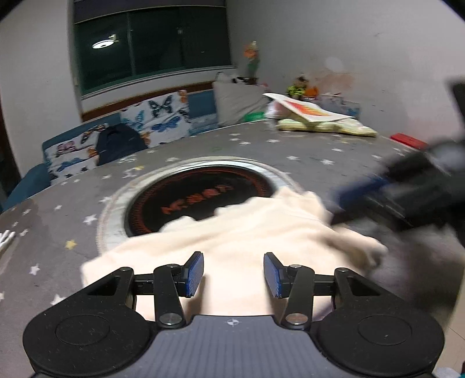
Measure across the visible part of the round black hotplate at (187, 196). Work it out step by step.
Actual span ≈ 22.0 cm
Edge pixels: (125, 214), (262, 175)
Apparent span = sqrt((262 - 125)^2 + (214 - 175)^2) = 142 px
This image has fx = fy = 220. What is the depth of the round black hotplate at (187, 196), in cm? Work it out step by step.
Distance = focal length * actual span / apparent span = 220 * 22.0 / 142 = 34.1 cm
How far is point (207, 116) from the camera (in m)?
1.93
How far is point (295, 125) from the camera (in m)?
0.56
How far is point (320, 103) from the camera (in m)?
1.54
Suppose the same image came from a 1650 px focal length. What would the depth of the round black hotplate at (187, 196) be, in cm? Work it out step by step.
Distance = focal length * actual span / apparent span = 1650 * 22.0 / 142 = 255.6 cm
